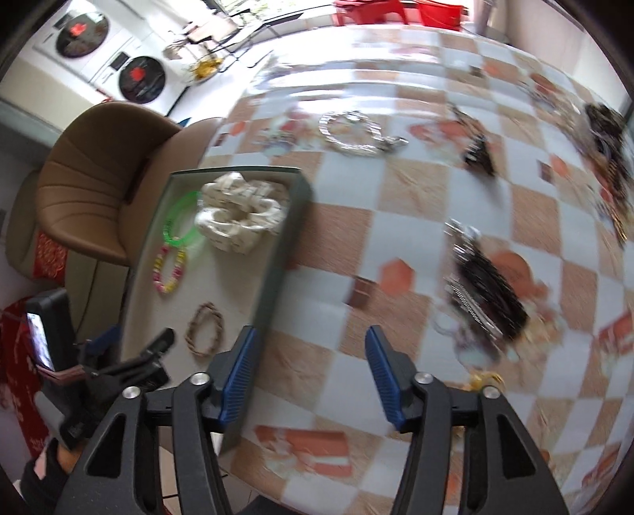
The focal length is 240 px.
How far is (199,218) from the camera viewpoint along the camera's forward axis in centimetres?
21.8

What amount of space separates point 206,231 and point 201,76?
241.9cm

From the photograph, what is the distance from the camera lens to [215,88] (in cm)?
141.6

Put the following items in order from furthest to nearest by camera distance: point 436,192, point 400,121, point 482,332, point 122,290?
1. point 122,290
2. point 400,121
3. point 436,192
4. point 482,332

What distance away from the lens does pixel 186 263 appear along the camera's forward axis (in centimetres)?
27.0

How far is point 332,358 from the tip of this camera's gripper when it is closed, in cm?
7.9

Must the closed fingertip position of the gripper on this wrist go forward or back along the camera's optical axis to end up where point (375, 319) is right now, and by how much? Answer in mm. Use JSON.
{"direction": "forward", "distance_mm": 62}

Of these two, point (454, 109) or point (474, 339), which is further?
point (454, 109)

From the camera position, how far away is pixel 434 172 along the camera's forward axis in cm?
19.7

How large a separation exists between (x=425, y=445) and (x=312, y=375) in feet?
0.523

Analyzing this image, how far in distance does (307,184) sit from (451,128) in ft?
0.564

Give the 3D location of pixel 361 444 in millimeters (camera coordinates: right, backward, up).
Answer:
(44, -170, -151)

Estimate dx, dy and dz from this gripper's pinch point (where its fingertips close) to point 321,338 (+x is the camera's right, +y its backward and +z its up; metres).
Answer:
(0.008, -0.075, -0.021)

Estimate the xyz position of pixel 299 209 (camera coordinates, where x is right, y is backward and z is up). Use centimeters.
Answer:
(-1.0, -22.1, 5.7)

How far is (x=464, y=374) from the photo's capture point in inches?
6.10

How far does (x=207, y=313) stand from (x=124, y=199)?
2.377 ft

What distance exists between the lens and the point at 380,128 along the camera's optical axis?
0.739 feet

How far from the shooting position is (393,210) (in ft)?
0.671

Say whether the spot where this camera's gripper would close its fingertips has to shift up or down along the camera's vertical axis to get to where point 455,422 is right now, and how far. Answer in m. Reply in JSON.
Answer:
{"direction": "down", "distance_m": 0.018}

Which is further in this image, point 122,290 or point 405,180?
point 122,290

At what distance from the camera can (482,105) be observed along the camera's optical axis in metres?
0.186

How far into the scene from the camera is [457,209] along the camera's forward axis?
0.602ft

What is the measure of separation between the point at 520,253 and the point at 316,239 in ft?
0.629

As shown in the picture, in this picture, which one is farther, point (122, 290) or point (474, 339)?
point (122, 290)

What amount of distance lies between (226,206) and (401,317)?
0.192 metres

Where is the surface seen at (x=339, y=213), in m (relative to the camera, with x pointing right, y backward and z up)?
(0.027, -0.222, 0.053)

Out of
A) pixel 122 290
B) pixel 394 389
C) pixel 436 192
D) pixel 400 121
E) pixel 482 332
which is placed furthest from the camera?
pixel 122 290
